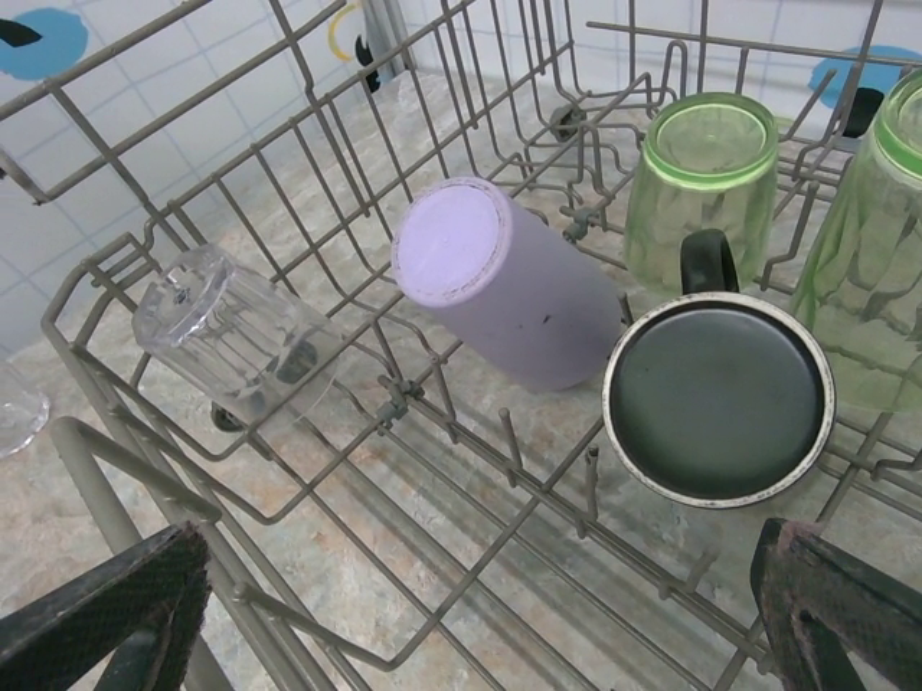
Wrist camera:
Moving the lavender tumbler over to the black handled mug requires a horizontal shift in the frame to the right.
Vertical direction in the photo, the black handled mug to the lavender tumbler: up.
